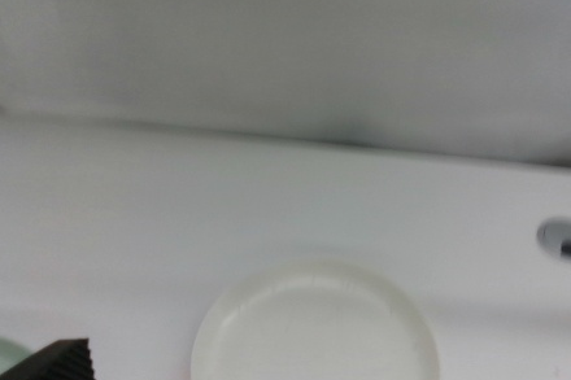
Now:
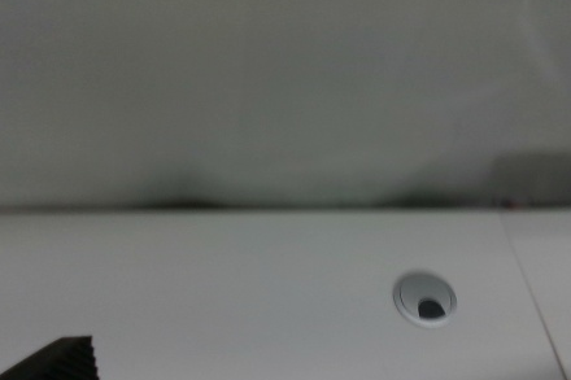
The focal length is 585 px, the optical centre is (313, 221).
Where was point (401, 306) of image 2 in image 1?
[544, 244]
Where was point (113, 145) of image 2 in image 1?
[305, 80]
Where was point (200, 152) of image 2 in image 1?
[374, 94]
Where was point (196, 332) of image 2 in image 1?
[360, 237]
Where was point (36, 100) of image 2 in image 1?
[256, 33]
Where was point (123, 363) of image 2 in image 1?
[301, 251]
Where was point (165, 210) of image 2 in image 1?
[336, 144]
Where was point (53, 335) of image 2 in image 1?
[246, 223]
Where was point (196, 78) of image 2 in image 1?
[386, 23]
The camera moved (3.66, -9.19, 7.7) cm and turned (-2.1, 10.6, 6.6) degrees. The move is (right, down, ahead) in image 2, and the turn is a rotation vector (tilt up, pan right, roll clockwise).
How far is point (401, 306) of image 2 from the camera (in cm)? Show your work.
In image 1: (544, 244)
Lens distortion: small
Without the rotation = (544, 244) rotated by (2.1, -10.6, -6.6) degrees = (426, 203)
Shift in y = 203 - 306 = -103 px
Pixels from centre = 203 - 221 = -18 px
Depth = (focal length · move down - pixels from centre · move ahead) / shift = (585 · (-9.19) - (-18) · 7.7) / (-103) = (-5376.15 - (-138.6)) / (-103) = -5237.55 / (-103) = 50.9 cm
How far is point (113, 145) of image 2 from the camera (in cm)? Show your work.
In image 1: (305, 80)
Lens distortion: small
Without the rotation = (305, 80) rotated by (2.1, -10.6, -6.6) degrees = (177, 62)
Shift in y = 62 - 145 = -83 px
Pixels from centre = 62 - 221 = -159 px
Depth = (focal length · move down - pixels from centre · move ahead) / shift = (585 · (-9.19) - (-159) · 7.7) / (-83) = (-5376.15 - (-1224.3)) / (-83) = -4151.85 / (-83) = 50.0 cm
